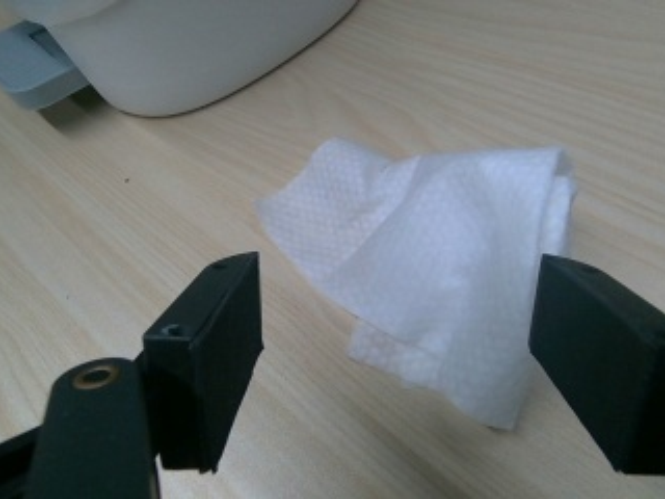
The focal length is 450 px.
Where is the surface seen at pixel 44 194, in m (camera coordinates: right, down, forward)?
(-0.135, -0.026, 0.217)

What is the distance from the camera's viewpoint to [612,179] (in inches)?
6.64

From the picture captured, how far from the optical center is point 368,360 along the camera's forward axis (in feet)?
0.482

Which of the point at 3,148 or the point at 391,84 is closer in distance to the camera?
the point at 391,84

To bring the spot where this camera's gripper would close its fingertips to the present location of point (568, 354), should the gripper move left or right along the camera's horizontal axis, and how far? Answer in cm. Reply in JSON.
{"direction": "right", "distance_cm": 3.0}

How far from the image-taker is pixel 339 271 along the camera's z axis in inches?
6.54

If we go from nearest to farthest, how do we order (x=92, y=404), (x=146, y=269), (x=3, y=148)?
(x=92, y=404) < (x=146, y=269) < (x=3, y=148)

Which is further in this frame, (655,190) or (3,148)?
(3,148)

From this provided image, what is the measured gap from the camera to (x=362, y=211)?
176mm

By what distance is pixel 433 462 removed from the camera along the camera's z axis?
12.8cm

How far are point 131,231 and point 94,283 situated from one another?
0.026m

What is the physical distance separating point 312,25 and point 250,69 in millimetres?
42

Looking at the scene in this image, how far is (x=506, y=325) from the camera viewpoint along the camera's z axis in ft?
0.408

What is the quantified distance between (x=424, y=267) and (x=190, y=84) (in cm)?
14.7

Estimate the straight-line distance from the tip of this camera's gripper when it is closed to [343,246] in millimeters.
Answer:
61

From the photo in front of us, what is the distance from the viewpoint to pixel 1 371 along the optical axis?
169 mm

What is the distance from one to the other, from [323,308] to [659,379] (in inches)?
4.31

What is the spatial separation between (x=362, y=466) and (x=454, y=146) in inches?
5.12

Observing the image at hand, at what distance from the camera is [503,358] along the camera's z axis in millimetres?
121

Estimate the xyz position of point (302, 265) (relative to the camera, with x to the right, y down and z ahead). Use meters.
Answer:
(-0.011, 0.006, 0.171)

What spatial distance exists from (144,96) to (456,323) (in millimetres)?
180

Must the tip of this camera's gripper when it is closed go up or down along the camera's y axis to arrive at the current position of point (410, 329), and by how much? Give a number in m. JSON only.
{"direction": "down", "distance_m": 0.020}

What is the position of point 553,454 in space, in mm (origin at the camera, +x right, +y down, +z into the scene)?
(62, 58, 123)

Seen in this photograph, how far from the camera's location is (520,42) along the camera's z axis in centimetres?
22.1

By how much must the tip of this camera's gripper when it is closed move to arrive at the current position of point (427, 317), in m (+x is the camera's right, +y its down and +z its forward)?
(0.017, 0.016, 0.035)

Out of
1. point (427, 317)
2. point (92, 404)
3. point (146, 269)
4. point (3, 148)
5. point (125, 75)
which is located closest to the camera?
point (92, 404)

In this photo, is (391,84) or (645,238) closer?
(645,238)
